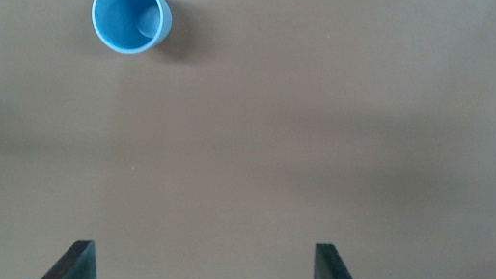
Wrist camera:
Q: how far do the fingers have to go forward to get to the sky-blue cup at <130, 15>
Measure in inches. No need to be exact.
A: ~14 inches
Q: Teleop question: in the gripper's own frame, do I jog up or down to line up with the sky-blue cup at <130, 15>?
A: up
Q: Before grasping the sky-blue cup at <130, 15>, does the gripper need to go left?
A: yes
